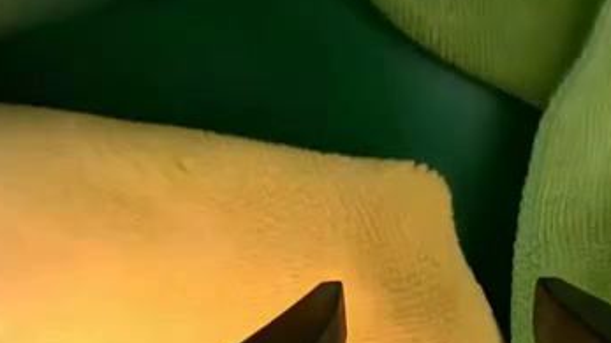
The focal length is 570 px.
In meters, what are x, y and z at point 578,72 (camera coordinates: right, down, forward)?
(0.067, -0.024, 0.136)

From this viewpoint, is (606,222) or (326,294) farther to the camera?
(606,222)

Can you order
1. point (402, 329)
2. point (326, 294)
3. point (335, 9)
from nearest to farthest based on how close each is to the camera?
point (326, 294)
point (402, 329)
point (335, 9)

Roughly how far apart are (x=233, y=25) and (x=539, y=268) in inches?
3.91

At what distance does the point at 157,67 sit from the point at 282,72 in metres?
0.033

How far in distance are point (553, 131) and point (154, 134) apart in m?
0.095

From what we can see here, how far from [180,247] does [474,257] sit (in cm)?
8.0

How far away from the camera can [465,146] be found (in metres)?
0.155

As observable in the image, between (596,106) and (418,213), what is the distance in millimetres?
53

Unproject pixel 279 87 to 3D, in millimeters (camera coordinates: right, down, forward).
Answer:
(-6, -22, 157)

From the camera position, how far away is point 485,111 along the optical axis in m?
0.154

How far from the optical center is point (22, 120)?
14.0cm

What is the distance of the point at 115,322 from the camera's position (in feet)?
0.449

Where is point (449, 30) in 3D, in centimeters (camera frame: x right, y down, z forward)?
(3.8, -3.6, 14.8)

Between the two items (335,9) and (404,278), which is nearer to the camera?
(404,278)

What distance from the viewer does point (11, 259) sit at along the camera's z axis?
13.6 centimetres

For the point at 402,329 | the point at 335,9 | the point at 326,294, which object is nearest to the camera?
the point at 326,294

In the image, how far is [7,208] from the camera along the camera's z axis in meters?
0.135

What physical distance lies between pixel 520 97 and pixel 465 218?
1.43 inches

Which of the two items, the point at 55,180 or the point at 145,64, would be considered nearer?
the point at 55,180

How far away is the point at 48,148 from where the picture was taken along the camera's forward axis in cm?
13.6

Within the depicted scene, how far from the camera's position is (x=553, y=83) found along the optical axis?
14.7cm

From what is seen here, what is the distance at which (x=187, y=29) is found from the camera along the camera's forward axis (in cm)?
15.8
